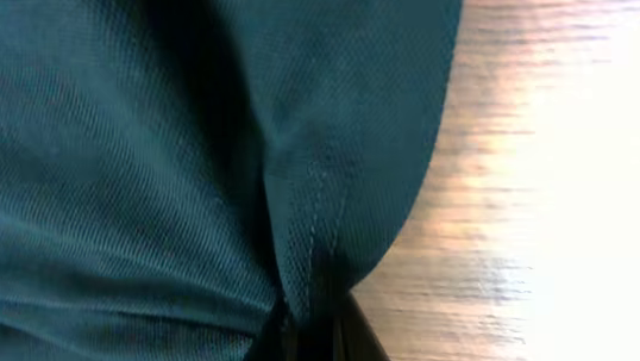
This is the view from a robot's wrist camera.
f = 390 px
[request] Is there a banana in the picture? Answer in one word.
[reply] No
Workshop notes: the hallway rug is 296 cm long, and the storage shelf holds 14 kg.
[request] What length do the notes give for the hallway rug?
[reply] 296 cm
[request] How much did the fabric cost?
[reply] Can't tell from the photo.
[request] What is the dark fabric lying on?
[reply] The dark fabric is lying on a wooden-looking surface.
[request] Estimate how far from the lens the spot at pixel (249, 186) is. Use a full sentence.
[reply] Looking through the camera, the spot at pixel (249, 186) is about 94 mm away.
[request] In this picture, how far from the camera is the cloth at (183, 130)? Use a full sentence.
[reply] The camera is separated from the cloth at (183, 130) by 89 mm.
